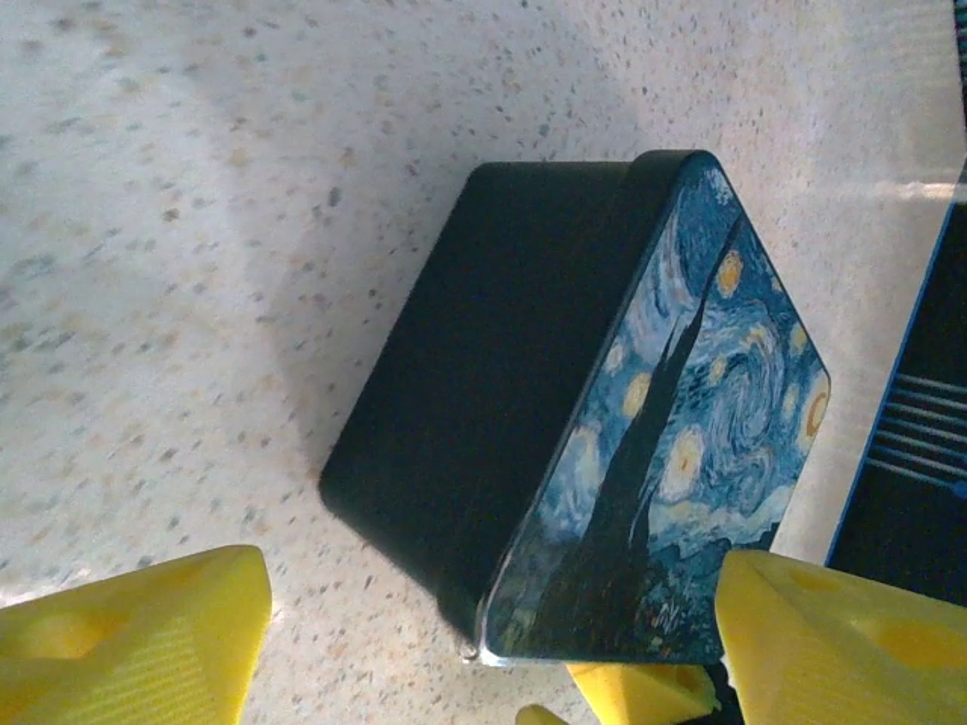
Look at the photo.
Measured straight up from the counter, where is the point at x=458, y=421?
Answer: about 4.3 cm
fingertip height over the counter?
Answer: about 9.1 cm
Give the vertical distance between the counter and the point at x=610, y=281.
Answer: about 6.8 cm
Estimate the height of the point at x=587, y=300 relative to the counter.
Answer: about 6.4 cm
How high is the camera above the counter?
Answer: about 14.7 cm
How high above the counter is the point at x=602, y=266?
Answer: about 6.4 cm
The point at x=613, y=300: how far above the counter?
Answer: about 7.1 cm
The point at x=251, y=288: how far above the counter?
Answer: about 0.0 cm
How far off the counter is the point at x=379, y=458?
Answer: about 2.1 cm
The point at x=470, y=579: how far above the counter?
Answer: about 6.8 cm
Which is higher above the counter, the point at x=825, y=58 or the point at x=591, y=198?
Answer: the point at x=591, y=198
